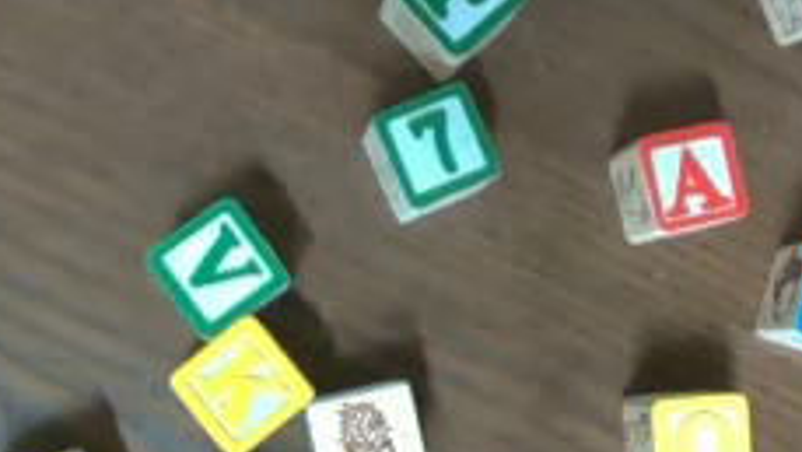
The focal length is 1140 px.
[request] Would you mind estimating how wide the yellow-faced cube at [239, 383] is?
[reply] Close to 2.9 centimetres.
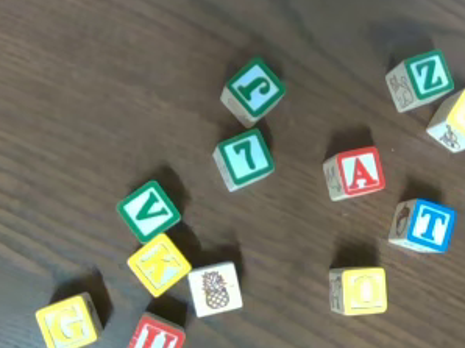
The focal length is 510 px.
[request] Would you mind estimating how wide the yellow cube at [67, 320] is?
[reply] Close to 3.5 centimetres.
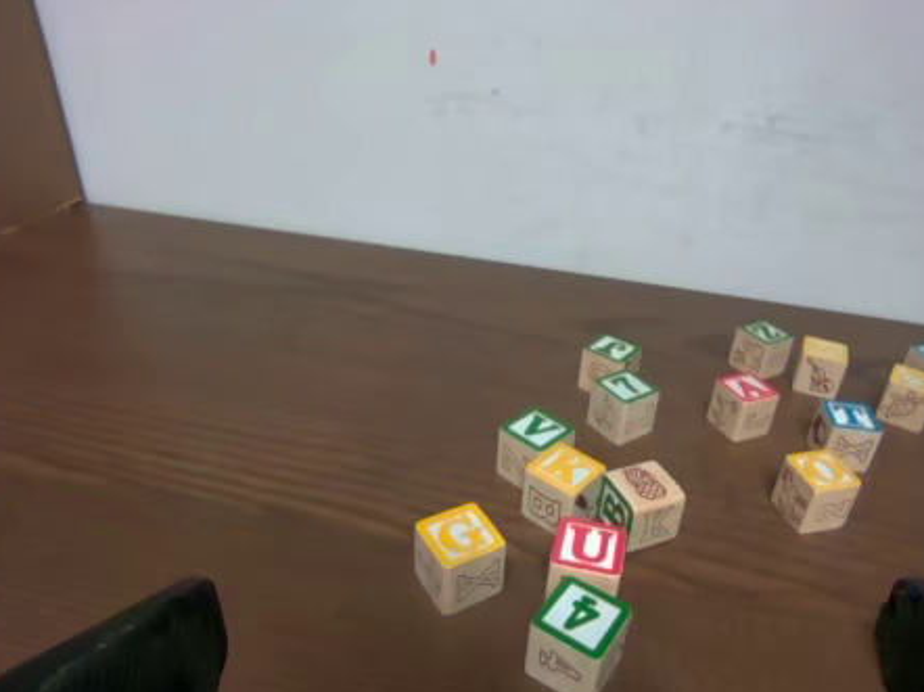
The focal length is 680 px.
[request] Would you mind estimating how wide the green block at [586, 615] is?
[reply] Close to 2.9 centimetres.
